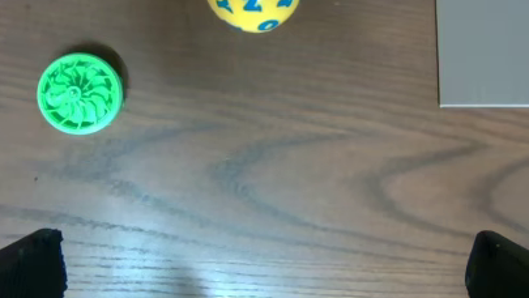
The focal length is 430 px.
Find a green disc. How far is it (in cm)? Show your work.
Pixel: (79, 89)
Endpoints: (37, 94), (122, 94)
Size in pixels = 122 - 37 = 85 px
Physical size ≈ 5.2 cm
Distance from the camera = focal length * physical size / size in pixels = 430 * 5.2 / 85 = 26.3 cm
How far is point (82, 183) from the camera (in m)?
0.29
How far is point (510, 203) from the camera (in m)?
0.35
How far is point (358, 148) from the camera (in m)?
0.32
